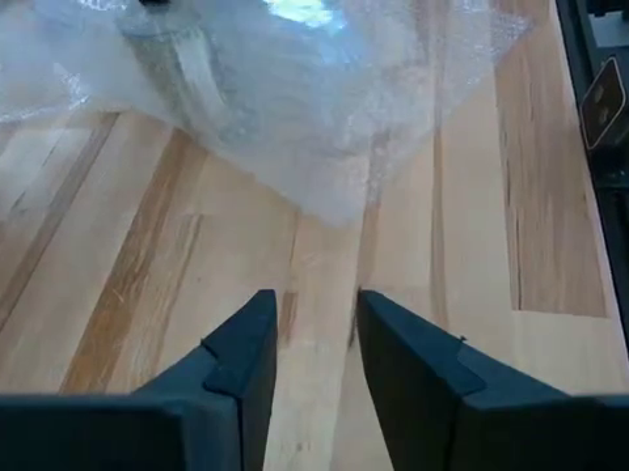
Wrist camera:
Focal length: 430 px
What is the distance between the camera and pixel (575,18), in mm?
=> 369 millimetres, roughly.
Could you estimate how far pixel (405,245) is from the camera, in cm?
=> Around 27.7 centimetres.
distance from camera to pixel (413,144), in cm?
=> Roughly 32.1 centimetres from the viewpoint.
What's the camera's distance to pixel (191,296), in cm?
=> Somewhere near 28.0 centimetres.
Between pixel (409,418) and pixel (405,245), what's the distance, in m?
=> About 0.207 metres apart.
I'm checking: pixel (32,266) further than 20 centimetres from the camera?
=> yes
